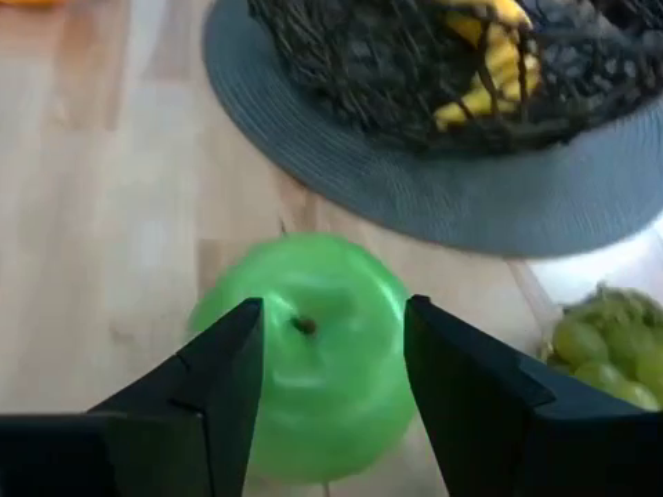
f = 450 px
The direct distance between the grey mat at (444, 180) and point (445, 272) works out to 6.7 cm.
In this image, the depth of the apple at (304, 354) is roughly 12.9 cm.
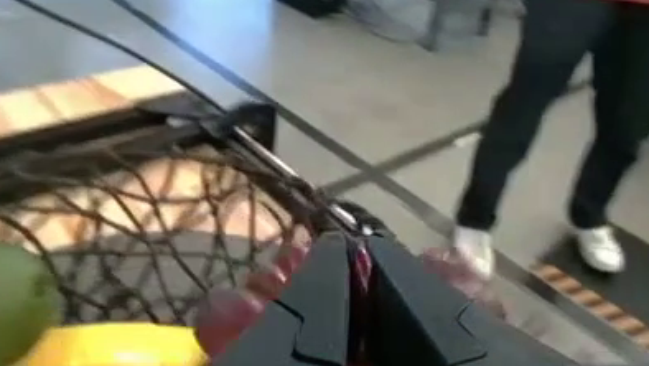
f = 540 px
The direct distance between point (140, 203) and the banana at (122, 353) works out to 18.4 cm.
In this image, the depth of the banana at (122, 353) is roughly 25.1 cm.
